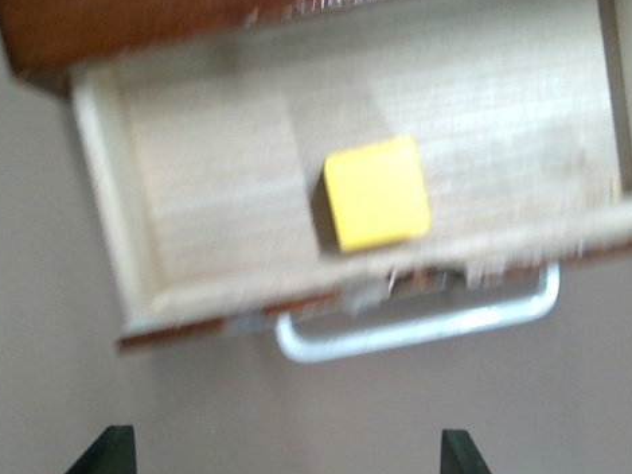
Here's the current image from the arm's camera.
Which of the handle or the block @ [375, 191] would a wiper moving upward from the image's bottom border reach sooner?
the handle
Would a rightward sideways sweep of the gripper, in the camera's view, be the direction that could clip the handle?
yes
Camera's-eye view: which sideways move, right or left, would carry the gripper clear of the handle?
left
